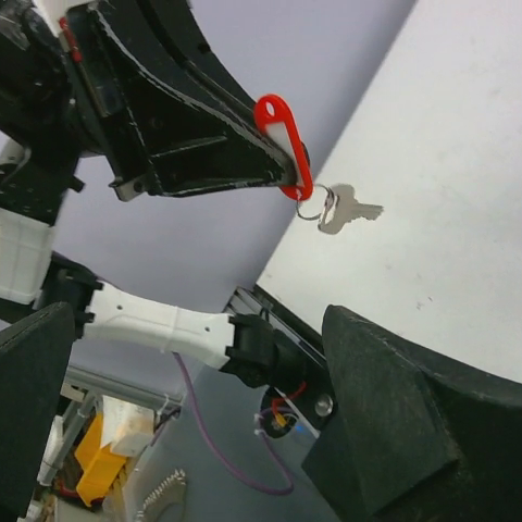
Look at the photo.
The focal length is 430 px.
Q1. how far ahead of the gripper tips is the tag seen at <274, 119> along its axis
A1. 0.077 m

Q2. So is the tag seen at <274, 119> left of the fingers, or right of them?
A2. right

